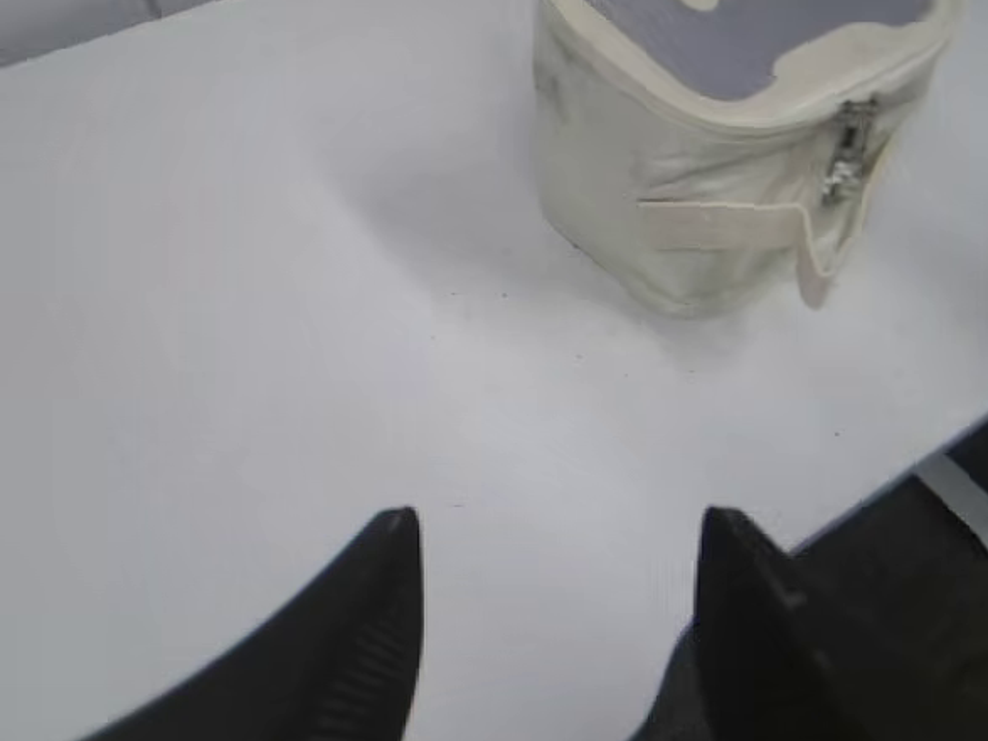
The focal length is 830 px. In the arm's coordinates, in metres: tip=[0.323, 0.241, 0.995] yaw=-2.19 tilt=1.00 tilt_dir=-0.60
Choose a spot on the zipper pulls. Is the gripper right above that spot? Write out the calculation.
Zipper pulls: pixel (847, 145)
Where the gripper would land: below the picture
Gap right in the picture ≈ 0.130 m
Gap up in the picture ≈ 0.251 m
Picture right, in the arm's axes = (cos(yaw), sin(yaw)) = (cos(-2.19), sin(-2.19)) = (-0.580, -0.814)
Picture up, in the arm's axes = (-sin(yaw), cos(yaw)) = (0.814, -0.580)
Move = gap right × picture right + gap up × picture up = 0.130 × (-0.580, -0.814) + 0.251 × (0.814, -0.580) = (0.129, -0.251) m
Goal = tip + move = (0.323, 0.241) + (0.129, -0.251) = (0.452, -0.010) m
Length of the move = √(0.129² + (-0.251)²) = 0.282 m
Lined up (within 0.02 m)? 0.282 ≥ 0.02, so no
